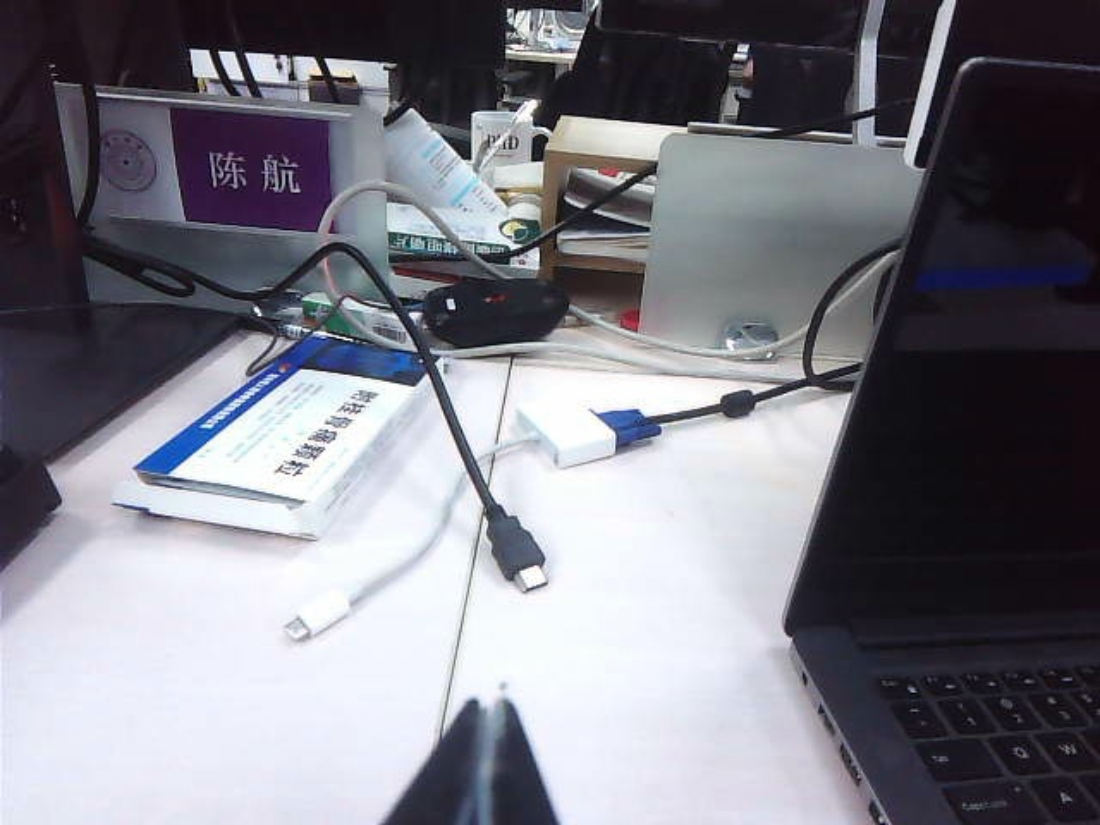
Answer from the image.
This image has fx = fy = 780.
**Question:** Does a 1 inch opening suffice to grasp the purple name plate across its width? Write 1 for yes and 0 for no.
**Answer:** 0

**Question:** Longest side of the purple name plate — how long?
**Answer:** ~4.3 inches

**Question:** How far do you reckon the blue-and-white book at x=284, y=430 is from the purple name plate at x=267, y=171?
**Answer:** ~9.6 inches

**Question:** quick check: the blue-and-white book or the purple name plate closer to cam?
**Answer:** The blue-and-white book

